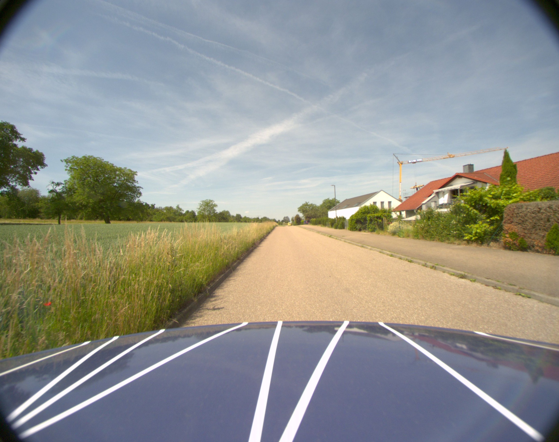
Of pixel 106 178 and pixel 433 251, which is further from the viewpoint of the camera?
pixel 106 178

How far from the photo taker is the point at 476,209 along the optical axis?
835cm

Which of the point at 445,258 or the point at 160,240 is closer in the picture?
the point at 445,258

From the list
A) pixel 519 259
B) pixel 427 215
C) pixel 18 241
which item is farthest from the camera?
pixel 427 215

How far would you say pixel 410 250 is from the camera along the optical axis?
29.4ft

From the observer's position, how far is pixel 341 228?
2540cm

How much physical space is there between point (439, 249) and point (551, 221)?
3.25 metres

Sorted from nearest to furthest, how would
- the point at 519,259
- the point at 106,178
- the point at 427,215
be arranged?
the point at 519,259 → the point at 427,215 → the point at 106,178

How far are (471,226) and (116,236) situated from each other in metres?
17.4

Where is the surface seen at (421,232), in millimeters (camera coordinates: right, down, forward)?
(7864, 543, 10988)

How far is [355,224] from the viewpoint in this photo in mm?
20877

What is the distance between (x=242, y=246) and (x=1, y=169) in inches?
2198

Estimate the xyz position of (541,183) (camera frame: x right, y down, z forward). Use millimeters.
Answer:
(18653, -2827, 14025)

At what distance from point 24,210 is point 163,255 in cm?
11333

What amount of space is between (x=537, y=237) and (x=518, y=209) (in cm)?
111

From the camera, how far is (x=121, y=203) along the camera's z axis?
149ft

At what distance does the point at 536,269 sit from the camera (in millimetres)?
5087

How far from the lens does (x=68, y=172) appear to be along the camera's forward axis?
4110 cm

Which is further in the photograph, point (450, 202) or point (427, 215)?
point (450, 202)

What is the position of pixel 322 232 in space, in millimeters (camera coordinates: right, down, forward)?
(4863, 1100, 22720)

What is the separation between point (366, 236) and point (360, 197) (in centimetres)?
2815

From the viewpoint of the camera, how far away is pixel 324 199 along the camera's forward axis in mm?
70081

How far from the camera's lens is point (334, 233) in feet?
68.9
